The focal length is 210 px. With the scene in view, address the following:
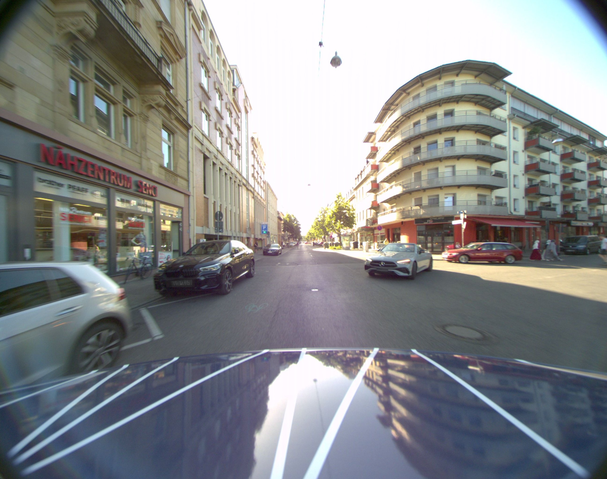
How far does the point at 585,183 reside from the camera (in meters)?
33.7

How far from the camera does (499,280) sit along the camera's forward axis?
8161mm

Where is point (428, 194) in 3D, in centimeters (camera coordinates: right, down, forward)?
(1287, -498, 2213)

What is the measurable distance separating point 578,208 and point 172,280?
174ft

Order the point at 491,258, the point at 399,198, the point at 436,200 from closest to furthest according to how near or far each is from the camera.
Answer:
the point at 491,258 < the point at 436,200 < the point at 399,198

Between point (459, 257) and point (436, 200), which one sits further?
point (436, 200)

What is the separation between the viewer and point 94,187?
7.15 meters

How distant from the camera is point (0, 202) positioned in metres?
4.94

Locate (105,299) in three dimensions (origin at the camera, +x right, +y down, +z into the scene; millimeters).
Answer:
(-2639, 757, 2822)

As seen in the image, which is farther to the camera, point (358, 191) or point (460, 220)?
point (358, 191)

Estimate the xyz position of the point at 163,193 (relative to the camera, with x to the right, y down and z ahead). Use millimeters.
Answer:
(-7030, -2440, 10640)

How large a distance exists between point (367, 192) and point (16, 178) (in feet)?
133

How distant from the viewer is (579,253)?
2231 cm

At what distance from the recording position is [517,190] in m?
24.9

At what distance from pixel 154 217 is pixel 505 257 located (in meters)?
20.4

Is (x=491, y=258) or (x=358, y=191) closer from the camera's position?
(x=491, y=258)

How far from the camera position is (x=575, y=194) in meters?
28.8

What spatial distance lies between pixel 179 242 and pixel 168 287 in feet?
28.8

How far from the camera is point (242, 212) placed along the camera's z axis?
24356 mm

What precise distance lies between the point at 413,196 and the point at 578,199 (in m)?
28.1

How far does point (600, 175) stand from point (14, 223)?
6649 centimetres

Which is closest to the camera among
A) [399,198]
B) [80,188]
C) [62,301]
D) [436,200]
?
[62,301]

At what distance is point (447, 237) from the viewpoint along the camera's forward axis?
2177 centimetres
